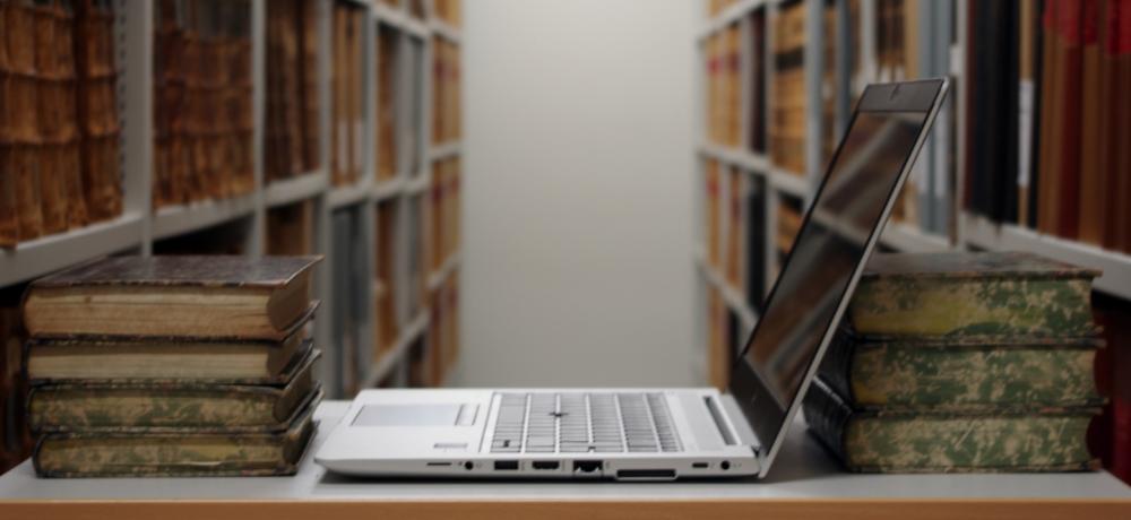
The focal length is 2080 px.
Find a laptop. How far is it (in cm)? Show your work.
Pixel: (667, 414)
Edges: (342, 473), (943, 93)
Size in pixels = sqrt((943 - 342)^2 + (473 - 93)^2) = 711 px
True size: about 37.0 cm
Depth = focal length * true size / size in pixels = 2080 * 37.0 / 711 = 108.2 cm
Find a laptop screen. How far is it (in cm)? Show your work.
Pixel: (826, 259)
Edges: (751, 425), (907, 89)
Size in pixels = sqrt((907 - 751)^2 + (425 - 89)^2) = 370 px
True size: about 19.6 cm
Depth = focal length * true size / size in pixels = 2080 * 19.6 / 370 = 110.2 cm
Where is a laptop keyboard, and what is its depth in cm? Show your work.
Pixel: (584, 424)
Edges: (495, 424), (674, 424)
Size in pixels = 674 - 495 = 179 px
True size: about 9.5 cm
Depth = focal length * true size / size in pixels = 2080 * 9.5 / 179 = 110.4 cm
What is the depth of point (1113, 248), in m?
1.269
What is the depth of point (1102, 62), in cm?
127.7
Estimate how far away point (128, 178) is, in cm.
142.7
